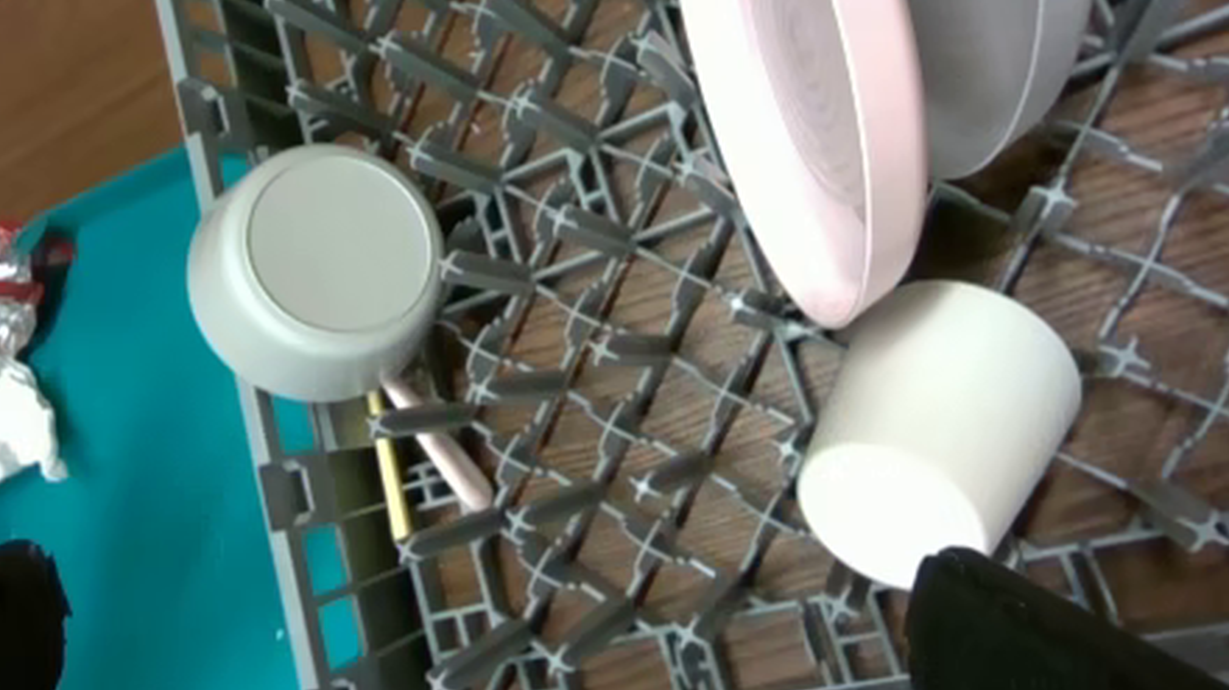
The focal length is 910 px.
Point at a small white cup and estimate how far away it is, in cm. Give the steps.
Location: (953, 403)
Endpoints: (854, 569), (1007, 296)
Size in the image = sqrt((1007 - 854)^2 + (569 - 296)^2) = 313 px
True size ≈ 10.3 cm
Depth = focal length * true size / size in the image = 910 * 10.3 / 313 = 29.9 cm
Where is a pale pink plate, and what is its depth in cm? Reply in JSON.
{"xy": [800, 26], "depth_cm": 33.5}
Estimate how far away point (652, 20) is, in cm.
42.7
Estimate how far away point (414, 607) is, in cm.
44.5
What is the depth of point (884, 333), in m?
0.309
